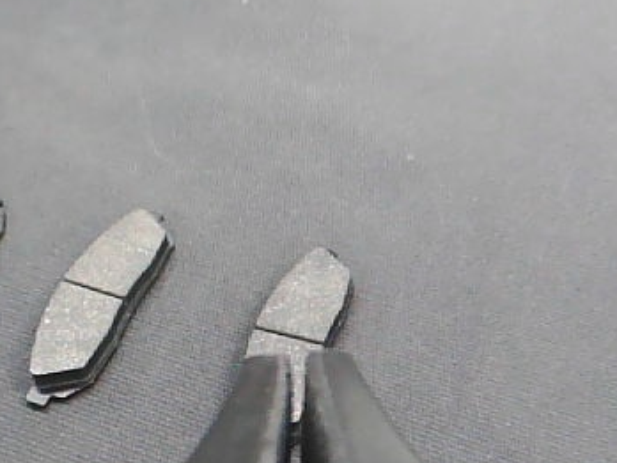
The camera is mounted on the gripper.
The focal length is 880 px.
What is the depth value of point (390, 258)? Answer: Around 44 centimetres
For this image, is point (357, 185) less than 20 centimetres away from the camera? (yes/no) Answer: No
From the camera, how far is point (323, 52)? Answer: Around 55 centimetres
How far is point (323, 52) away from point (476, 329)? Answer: Around 22 centimetres
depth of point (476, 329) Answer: Around 41 centimetres
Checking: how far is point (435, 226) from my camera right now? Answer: Around 46 centimetres
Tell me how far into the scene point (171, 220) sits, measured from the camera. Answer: Around 46 centimetres
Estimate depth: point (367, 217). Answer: Around 46 centimetres
